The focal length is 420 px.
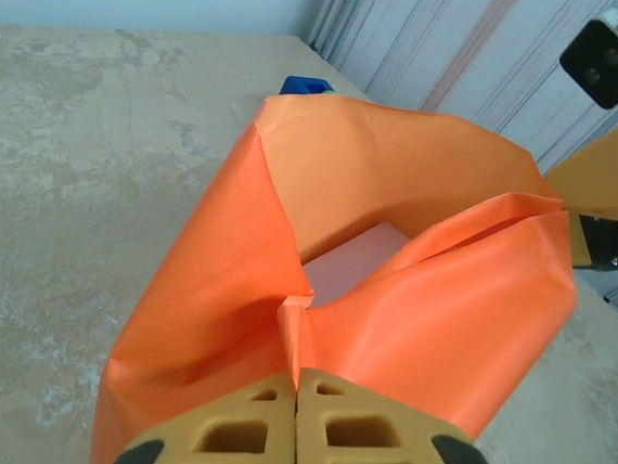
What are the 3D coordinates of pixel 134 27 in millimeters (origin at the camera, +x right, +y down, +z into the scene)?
(-250, -293, 593)

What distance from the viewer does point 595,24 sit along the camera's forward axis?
21.6 centimetres

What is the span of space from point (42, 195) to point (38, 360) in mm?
134

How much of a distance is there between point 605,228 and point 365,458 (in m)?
0.250

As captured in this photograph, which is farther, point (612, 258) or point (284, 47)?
point (284, 47)

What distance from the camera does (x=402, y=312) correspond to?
120 mm

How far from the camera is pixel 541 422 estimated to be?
372 mm

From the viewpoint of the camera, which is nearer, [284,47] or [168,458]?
[168,458]

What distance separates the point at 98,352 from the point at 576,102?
67.3 centimetres

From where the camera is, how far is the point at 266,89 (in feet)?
1.881

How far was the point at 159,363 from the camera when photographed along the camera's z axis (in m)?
0.108

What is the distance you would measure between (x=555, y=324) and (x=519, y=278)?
0.021m

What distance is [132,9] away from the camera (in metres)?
0.572

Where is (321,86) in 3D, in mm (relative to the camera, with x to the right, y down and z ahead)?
(14, -168, 489)

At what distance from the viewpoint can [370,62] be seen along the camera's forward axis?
2.566 ft

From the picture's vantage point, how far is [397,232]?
0.180m

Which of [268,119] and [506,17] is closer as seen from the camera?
[268,119]
